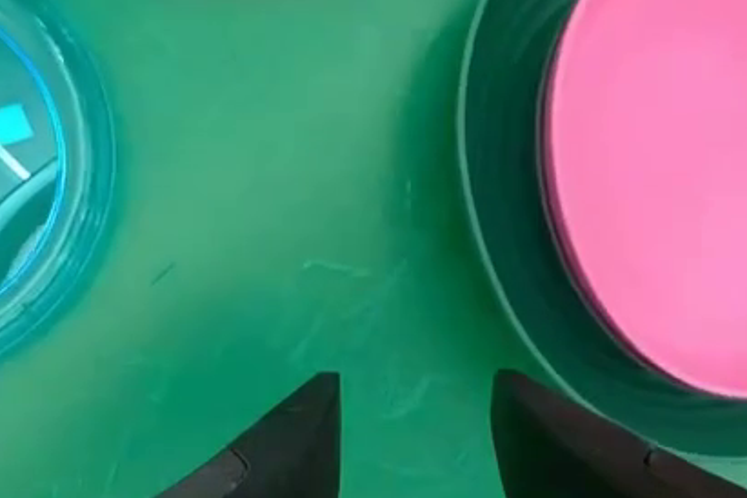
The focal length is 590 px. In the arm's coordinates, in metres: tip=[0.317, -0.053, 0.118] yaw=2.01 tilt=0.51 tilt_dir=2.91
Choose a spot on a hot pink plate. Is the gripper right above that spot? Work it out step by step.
Hot pink plate: at (735, 148)
Where the gripper would land: (274, 361)
Offset right in the picture ≈ 0.204 m
Offset up in the picture ≈ 0.094 m
Picture right, in the arm's axes = (cos(yaw), sin(yaw)) = (cos(2.01), sin(2.01)) = (-0.425, 0.905)
Picture up, in the arm's axes = (-sin(yaw), cos(yaw)) = (-0.905, -0.425)
Move = offset right * picture right + offset up * picture up = 0.204 * (-0.425, 0.905) + 0.094 * (-0.905, -0.425) = (-0.172, 0.145) m
Target = tip + move = (0.317, -0.053) + (-0.172, 0.145) = (0.145, 0.092) m
Distance to move = sqrt((-0.172)^2 + 0.145^2) = 0.225 m
Lined up (within 0.02 m)? 0.225 >= 0.02, so no
